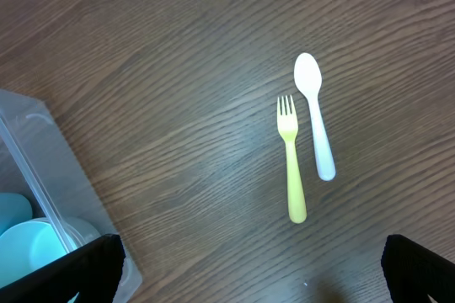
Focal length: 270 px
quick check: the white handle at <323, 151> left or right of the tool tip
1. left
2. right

2. right

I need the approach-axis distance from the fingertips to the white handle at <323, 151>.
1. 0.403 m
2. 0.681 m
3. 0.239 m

3. 0.239 m

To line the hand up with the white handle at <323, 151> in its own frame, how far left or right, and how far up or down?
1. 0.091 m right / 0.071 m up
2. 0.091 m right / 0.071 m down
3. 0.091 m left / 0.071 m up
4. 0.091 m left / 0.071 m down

2. 0.091 m right / 0.071 m down

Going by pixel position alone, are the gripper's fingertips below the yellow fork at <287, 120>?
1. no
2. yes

2. yes

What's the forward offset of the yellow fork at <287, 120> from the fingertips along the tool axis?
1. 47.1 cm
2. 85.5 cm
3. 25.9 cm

3. 25.9 cm

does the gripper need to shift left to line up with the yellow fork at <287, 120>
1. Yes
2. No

2. No

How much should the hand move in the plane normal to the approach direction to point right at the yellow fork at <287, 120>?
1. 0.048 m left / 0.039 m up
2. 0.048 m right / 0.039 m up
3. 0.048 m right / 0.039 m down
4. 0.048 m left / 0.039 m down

3. 0.048 m right / 0.039 m down

